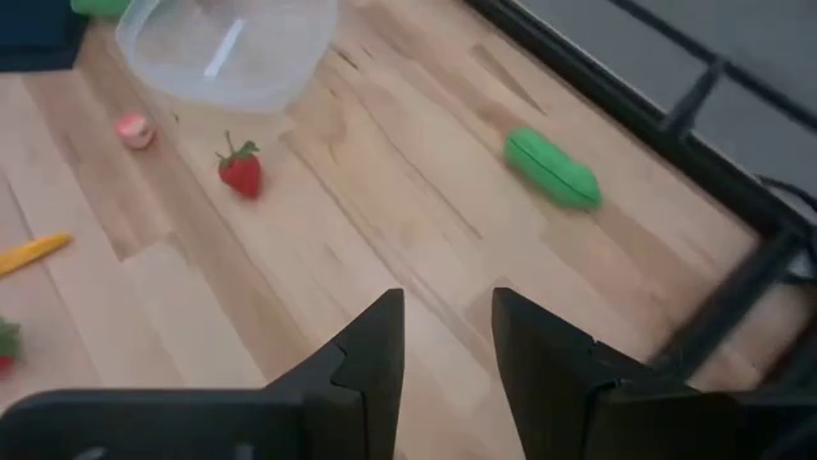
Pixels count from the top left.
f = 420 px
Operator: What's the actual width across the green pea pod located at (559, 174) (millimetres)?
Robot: approximately 33 millimetres
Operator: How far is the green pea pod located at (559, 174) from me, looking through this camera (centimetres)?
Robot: approximately 32.5 centimetres
